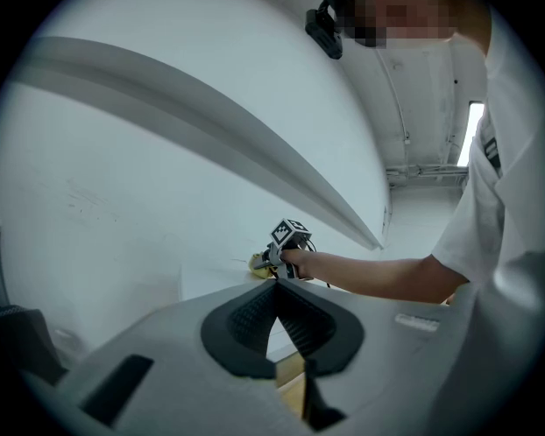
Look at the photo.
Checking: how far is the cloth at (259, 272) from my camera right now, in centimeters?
Depth: 38.9 centimeters.
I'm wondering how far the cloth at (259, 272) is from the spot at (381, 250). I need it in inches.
Around 124.1 inches.
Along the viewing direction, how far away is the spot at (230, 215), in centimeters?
52.6 centimeters from the camera.
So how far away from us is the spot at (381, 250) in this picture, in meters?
It's about 2.352 meters away.
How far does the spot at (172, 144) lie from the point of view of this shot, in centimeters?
The camera is 36.8 centimeters from the spot at (172, 144).
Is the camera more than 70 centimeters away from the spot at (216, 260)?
no
